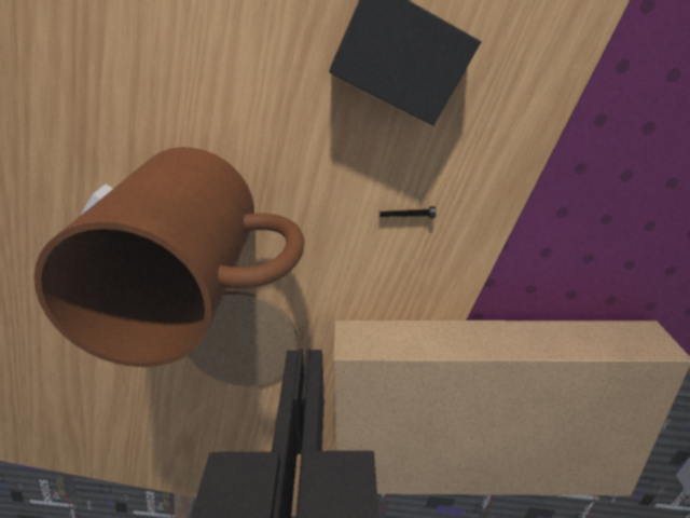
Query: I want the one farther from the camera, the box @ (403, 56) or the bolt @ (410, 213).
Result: The bolt.
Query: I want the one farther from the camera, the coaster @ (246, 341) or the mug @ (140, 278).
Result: The coaster.
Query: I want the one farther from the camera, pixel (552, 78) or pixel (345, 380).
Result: Pixel (345, 380).
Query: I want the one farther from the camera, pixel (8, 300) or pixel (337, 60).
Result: Pixel (8, 300).
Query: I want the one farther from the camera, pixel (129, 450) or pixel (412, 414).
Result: Pixel (129, 450).
